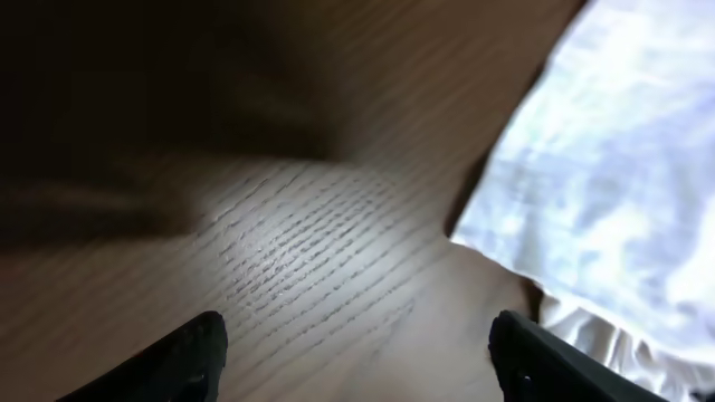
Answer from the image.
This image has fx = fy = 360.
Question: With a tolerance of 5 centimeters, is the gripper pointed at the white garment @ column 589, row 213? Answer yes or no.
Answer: No

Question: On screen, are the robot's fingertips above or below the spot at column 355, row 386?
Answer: In the photo, the robot's fingertips are above the spot at column 355, row 386.

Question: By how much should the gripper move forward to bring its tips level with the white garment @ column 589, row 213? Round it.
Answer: The approach depth from the fingertips to the white garment @ column 589, row 213 is about 7 centimeters.

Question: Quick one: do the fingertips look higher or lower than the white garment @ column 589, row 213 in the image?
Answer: In the image, the fingertips appear lower than the white garment @ column 589, row 213.

